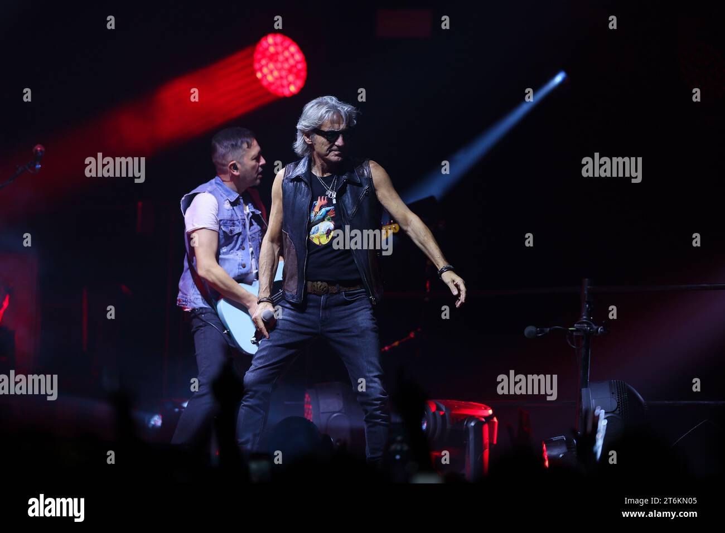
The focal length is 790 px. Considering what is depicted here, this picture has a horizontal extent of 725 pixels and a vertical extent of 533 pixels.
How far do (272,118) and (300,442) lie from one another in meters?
3.78

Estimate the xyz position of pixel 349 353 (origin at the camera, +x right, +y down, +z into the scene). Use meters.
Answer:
(-0.07, 0.47, 4.27)

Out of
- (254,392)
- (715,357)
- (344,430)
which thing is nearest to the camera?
(254,392)

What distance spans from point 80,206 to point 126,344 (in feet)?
4.07

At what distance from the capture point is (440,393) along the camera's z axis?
7320 mm

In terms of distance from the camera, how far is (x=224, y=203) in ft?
17.0

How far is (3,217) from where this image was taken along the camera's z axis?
654cm

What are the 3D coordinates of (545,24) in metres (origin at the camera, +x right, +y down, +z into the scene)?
(1.66, -2.19, 7.18)

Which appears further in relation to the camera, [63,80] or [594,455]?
[63,80]

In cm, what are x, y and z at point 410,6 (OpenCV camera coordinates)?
(40, -217, 661)

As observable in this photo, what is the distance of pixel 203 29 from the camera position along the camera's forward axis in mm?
6609

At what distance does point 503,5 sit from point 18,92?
4260mm

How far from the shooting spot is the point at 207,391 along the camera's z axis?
4656mm

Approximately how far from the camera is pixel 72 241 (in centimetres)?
664

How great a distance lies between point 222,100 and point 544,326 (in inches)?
150

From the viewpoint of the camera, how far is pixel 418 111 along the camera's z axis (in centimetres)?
734

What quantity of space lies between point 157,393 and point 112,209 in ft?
5.20

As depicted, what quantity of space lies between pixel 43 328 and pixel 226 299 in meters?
2.29

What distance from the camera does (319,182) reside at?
4.57m

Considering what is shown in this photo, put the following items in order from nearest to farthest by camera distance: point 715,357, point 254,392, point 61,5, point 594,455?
1. point 594,455
2. point 254,392
3. point 61,5
4. point 715,357

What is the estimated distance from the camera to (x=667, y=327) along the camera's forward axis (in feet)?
26.3

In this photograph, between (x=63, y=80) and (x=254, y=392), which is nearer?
(x=254, y=392)
